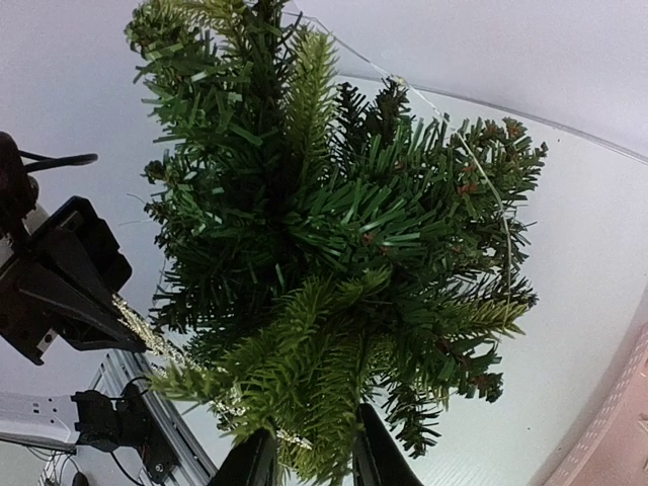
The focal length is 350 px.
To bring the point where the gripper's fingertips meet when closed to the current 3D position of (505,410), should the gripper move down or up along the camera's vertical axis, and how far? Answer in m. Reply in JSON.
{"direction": "down", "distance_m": 0.129}

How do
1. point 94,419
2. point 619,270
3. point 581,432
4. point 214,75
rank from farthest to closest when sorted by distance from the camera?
point 94,419 → point 619,270 → point 581,432 → point 214,75

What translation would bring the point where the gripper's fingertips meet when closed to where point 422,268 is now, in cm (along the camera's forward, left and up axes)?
(3.6, -4.1, 4.2)

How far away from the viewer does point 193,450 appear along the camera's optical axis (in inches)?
18.12

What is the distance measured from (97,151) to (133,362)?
407mm

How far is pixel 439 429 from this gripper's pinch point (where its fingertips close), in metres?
0.318

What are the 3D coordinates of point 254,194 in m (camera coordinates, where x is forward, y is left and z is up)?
(0.131, 0.024, 0.019)

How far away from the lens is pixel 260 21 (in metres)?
0.106

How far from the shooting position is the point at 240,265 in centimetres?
14.0

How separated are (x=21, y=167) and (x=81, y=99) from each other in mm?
388

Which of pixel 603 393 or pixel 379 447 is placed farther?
pixel 603 393

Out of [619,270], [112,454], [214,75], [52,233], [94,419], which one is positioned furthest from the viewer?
[112,454]

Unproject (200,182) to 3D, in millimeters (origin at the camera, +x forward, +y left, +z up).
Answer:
(126, 44, 23)

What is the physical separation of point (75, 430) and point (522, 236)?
66.2 cm

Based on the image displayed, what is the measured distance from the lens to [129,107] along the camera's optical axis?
1.515 feet

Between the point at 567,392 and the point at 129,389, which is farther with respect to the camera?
the point at 129,389

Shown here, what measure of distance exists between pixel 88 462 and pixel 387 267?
2.677 ft

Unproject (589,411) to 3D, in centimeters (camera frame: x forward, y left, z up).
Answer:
(26.1, -29.0, -17.8)

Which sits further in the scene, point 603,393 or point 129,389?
point 129,389

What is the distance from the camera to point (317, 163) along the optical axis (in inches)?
5.29

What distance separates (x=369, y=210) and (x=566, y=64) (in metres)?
0.438

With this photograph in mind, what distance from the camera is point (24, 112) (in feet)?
1.145

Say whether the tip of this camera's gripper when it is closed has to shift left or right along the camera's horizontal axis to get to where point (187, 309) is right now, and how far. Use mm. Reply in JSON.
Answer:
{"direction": "left", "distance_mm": 54}

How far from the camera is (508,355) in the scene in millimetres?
335

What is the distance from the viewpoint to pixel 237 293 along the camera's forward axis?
14.0 cm

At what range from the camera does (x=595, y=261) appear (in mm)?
324

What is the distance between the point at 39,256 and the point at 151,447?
1.583 ft
